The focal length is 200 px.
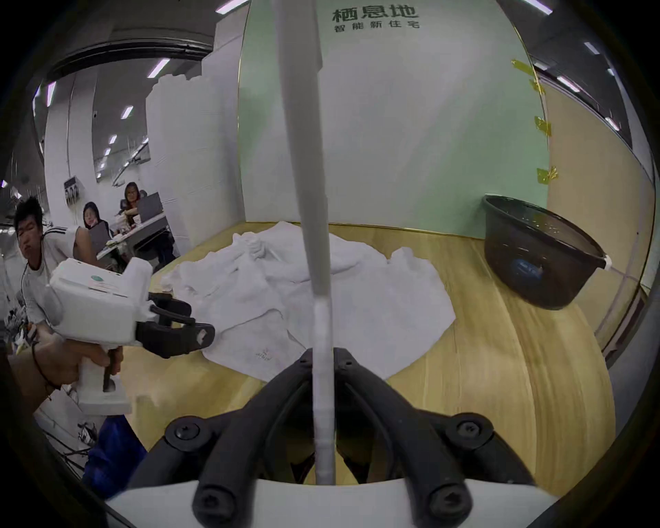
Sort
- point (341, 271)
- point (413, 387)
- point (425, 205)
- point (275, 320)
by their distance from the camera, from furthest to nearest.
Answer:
point (425, 205)
point (341, 271)
point (275, 320)
point (413, 387)

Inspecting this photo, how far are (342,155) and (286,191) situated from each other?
0.24 metres

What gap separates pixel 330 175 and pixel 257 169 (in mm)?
298

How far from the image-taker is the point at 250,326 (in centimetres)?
28.4

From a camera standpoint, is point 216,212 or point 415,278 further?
point 216,212

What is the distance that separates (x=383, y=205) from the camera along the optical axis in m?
0.58

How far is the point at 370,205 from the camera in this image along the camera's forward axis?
59.3cm

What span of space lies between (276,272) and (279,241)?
191mm

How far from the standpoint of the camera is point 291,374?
80 millimetres

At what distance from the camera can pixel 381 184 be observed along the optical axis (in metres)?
0.55

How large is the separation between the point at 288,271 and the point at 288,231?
0.26 meters

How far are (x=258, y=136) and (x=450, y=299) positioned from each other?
30.83 inches

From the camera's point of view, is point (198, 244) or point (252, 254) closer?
point (252, 254)

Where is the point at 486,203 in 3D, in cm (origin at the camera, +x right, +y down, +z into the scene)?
(33.8, -13.2, 32.0)

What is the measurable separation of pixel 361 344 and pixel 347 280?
0.483ft

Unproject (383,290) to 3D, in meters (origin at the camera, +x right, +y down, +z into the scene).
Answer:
(0.094, 0.047, 0.335)

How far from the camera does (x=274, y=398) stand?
0.06 m

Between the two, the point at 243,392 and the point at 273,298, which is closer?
the point at 243,392

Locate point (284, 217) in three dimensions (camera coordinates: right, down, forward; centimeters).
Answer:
(-17.2, -17.7, 71.1)

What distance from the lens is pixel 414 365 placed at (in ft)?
0.70

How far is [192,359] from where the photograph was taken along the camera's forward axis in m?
0.23

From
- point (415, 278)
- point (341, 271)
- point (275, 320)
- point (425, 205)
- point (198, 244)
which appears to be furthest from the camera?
point (198, 244)

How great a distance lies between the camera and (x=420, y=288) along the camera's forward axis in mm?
326
